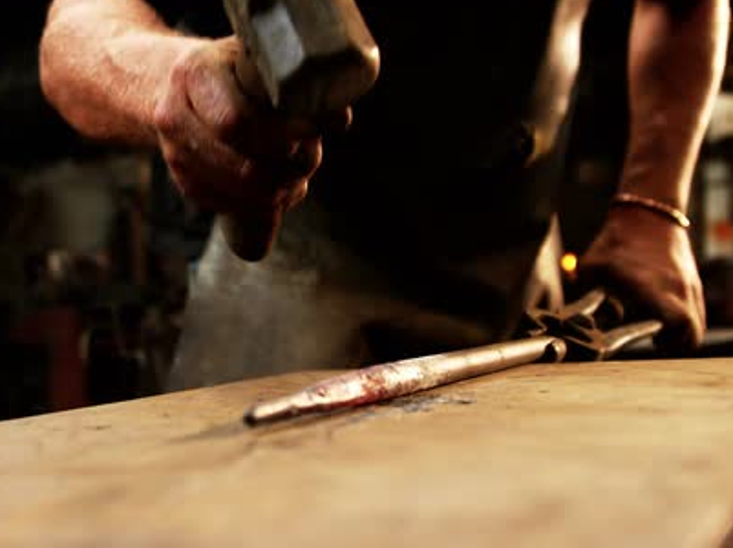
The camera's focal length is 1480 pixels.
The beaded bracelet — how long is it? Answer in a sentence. The true length of the beaded bracelet, not its pixel size, is 2.8 inches.
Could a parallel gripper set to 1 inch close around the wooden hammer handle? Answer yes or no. No
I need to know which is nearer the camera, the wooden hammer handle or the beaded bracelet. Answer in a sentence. Of the wooden hammer handle and the beaded bracelet, the camera is closer to the wooden hammer handle.
